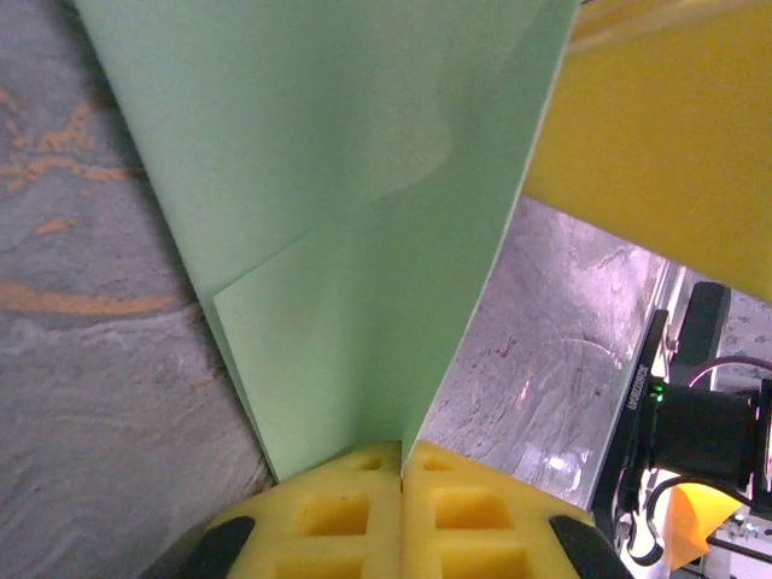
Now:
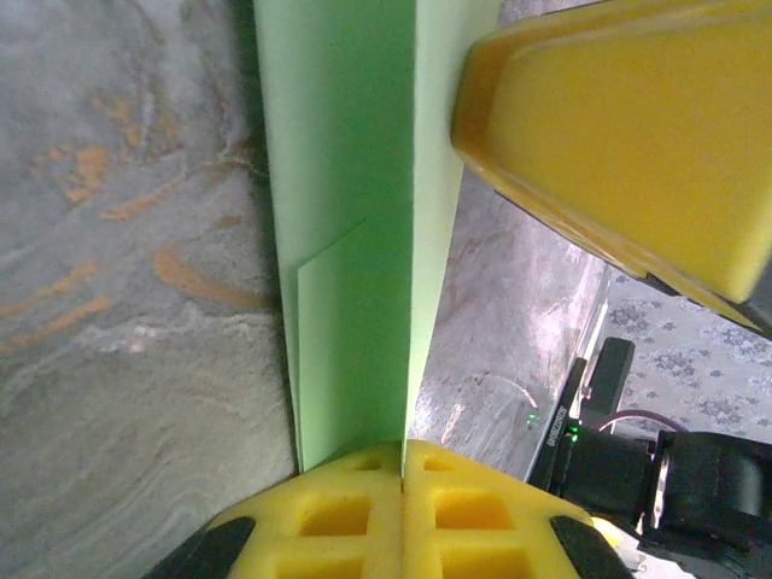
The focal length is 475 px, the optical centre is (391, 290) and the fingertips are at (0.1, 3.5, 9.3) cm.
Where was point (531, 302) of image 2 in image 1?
[567, 257]
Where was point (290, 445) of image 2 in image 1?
[221, 451]
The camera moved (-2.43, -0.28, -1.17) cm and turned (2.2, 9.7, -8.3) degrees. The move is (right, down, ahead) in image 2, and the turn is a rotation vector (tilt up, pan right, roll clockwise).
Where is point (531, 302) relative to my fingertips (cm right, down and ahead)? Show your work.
In image 1: (567, 257)
Lens distortion: small
Corrected for the turn = (567, 257) rotated by (-2.2, -9.7, 8.3) degrees = (482, 295)
Disparity in x = 482 - 531 = -49 px
Pixels from centre = 482 - 391 = 91 px
Depth = (focal length * move right - pixels from centre * move ahead) / disparity = (475 * (-2.43) - 91 * (-1.17)) / (-49) = (-1154.25 - (-106.47)) / (-49) = -1047.78 / (-49) = 21.4 cm
Right of the camera = (x - centre x) * depth / focal length = (531 - 391) * 21.4 / 475 = 6.3 cm
Down from the camera = (y - centre y) * depth / focal length = (302 - 290) * 21.4 / 475 = 0.5 cm
Offset = (right, down, depth) - fingertips = (6.3, 0.5, 21.4) - (0.1, 3.5, 9.3) = (6.2, -3.0, 12.1) cm
Is that point where the fingertips would close? no
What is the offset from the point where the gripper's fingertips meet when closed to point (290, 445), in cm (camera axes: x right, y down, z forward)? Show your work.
In image 1: (221, 451)
Lens distortion: small
Corrected for the turn = (221, 451) rotated by (-2.2, -9.7, 8.3) degrees = (95, 451)
Disparity in x = 95 - 290 = -195 px
Pixels from centre = 95 - 391 = -296 px
Depth = (focal length * move right - pixels from centre * move ahead) / disparity = (475 * (-2.43) - (-296) * (-1.17)) / (-195) = (-1154.25 - 346.32) / (-195) = -1500.57 / (-195) = 7.7 cm
Right of the camera = (x - centre x) * depth / focal length = (290 - 391) * 7.7 / 475 = -1.6 cm
Down from the camera = (y - centre y) * depth / focal length = (445 - 290) * 7.7 / 475 = 2.5 cm
Offset = (right, down, depth) - fingertips = (-1.6, 2.5, 7.7) - (0.1, 3.5, 9.3) = (-1.7, -1.0, -1.6) cm
Is that point where the fingertips would close? maybe
